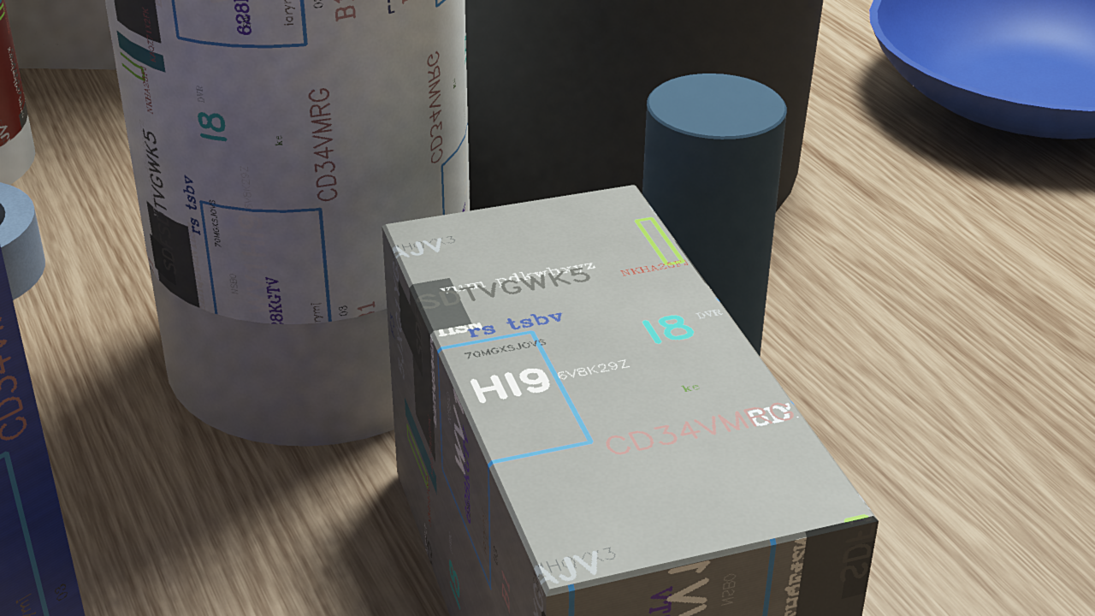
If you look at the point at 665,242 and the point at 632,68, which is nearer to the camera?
the point at 665,242

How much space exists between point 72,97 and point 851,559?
15.57 inches

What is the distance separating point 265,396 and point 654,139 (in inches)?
4.77

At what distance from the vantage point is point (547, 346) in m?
0.322

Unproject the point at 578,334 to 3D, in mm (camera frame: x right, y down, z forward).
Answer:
(7, 6, 325)

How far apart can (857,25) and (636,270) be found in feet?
1.078

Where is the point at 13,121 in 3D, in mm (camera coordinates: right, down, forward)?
(-179, -63, 520)

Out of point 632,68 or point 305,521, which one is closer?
point 305,521

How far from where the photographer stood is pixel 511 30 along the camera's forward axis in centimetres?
43.5

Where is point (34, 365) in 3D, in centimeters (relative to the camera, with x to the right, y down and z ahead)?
(-14.6, 1.6, 44.2)

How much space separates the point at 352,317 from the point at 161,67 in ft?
0.258

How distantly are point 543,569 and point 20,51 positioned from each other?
1.340 feet

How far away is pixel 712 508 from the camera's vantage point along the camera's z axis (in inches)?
11.08

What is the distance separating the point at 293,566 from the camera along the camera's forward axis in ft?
1.236

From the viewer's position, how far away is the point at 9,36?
1.688 feet

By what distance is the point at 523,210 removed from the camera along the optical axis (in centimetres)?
36.6

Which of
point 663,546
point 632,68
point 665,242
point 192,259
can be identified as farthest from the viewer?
point 632,68

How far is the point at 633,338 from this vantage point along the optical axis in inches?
12.77

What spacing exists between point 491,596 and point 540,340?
0.054 meters

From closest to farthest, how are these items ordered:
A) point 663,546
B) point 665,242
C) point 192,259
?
1. point 663,546
2. point 665,242
3. point 192,259

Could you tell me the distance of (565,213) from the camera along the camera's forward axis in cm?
36.5

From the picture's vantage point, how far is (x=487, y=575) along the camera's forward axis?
1.021 ft

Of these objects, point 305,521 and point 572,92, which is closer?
point 305,521
